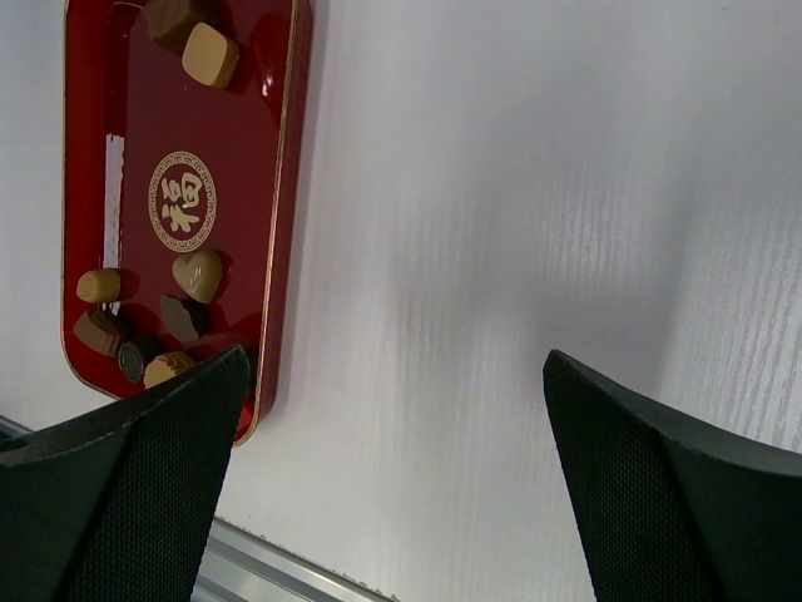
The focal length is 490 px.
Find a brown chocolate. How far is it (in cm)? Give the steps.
Location: (98, 329)
Edges: (91, 348), (111, 313)
Apparent size = sqrt((111 - 91)**2 + (348 - 313)**2) = 40 px
Actual size ~ 2.3 cm
Distance from the camera = focal length * actual size / apparent size = 490 * 2.3 / 40 = 28.2 cm
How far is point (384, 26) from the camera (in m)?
0.206
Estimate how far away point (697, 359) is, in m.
0.165
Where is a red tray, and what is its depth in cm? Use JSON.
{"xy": [143, 126], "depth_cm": 27.9}
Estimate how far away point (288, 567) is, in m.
0.265
